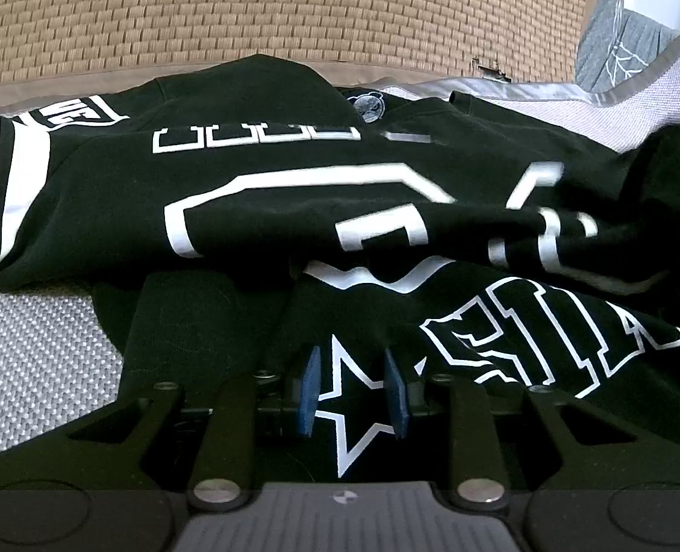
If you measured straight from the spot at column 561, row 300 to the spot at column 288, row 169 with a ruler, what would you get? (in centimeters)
12.9 centimeters
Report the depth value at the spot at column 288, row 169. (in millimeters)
197 millimeters
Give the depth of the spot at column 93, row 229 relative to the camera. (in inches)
6.5 inches
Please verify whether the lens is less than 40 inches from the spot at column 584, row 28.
yes
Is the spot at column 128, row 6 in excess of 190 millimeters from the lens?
yes
